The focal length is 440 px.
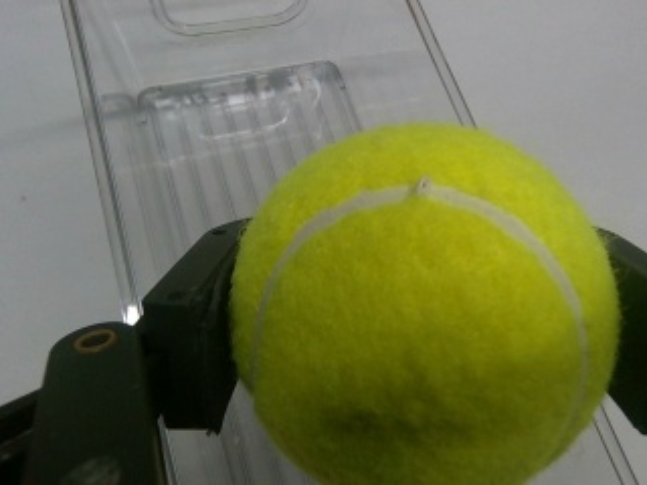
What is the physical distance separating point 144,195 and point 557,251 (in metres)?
0.17

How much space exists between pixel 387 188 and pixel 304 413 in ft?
0.12

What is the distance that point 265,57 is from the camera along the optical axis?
215 millimetres

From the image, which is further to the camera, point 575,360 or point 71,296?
point 71,296

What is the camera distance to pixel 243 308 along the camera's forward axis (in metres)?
0.07

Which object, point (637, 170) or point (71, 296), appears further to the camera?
point (637, 170)

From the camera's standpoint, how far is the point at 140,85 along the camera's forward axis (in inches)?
8.03

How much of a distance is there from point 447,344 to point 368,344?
0.42 inches

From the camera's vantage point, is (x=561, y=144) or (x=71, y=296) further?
(x=561, y=144)

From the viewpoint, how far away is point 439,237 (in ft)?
0.20

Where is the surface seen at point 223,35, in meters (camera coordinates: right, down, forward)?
(-0.048, -0.101, 0.216)

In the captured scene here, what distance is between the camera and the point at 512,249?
0.06 metres

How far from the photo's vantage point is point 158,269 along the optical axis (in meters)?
0.18

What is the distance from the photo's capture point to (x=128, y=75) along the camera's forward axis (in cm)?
20.5

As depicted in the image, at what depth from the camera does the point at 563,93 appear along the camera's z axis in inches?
8.99

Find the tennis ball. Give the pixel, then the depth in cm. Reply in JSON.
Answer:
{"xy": [423, 308], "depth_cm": 5.9}

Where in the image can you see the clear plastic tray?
(225,130)

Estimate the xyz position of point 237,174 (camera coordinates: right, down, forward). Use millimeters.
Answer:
(-37, -30, 196)
